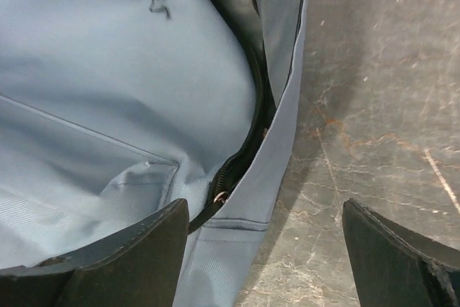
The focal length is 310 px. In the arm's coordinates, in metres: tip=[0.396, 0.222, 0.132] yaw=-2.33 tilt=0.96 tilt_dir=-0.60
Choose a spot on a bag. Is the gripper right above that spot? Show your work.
Bag: at (136, 91)
Spot straight below the gripper: (297, 196)
Error right in the picture ≈ -0.124 m
Error up in the picture ≈ 0.086 m
Picture right, in the arm's axes = (cos(yaw), sin(yaw)) = (cos(-2.33), sin(-2.33)) = (-0.688, -0.725)
Picture up, in the arm's axes = (-sin(yaw), cos(yaw)) = (0.725, -0.688)
Move = error right × picture right + error up × picture up = -0.124 × (-0.688, -0.725) + 0.086 × (0.725, -0.688) = (0.148, 0.031) m
Target = tip + move = (0.396, 0.222) + (0.148, 0.031) = (0.544, 0.253) m
Distance to move = √(0.148² + 0.031²) = 0.151 m
Lined up (within 0.02 m)? 0.151 ≥ 0.02, so no
